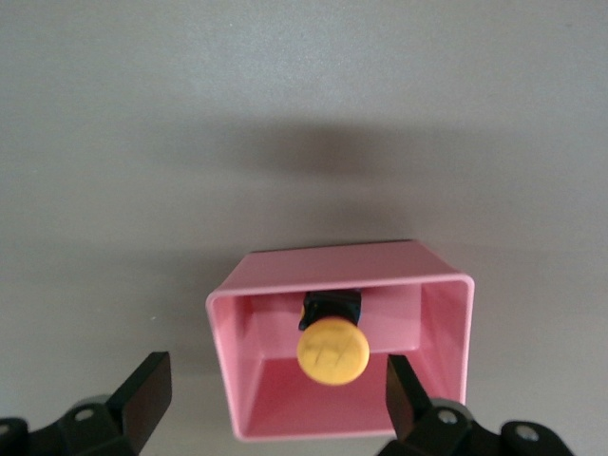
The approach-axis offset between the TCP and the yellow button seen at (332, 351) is 3 cm.
